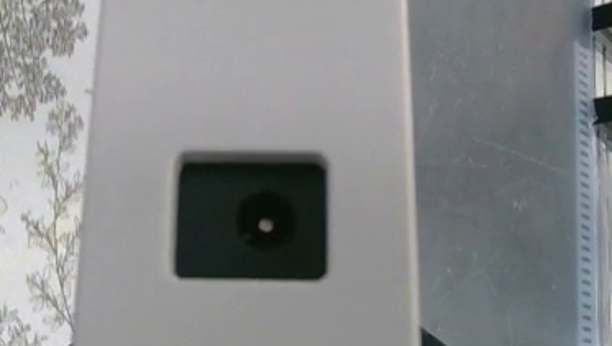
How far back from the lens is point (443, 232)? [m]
about 0.532 m
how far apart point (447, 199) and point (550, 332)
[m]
about 0.192 m
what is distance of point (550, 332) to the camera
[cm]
about 63.7 cm
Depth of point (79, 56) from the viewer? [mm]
about 327 mm
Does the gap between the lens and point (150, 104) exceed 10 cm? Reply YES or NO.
NO
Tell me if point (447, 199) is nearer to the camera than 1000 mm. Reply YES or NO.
YES
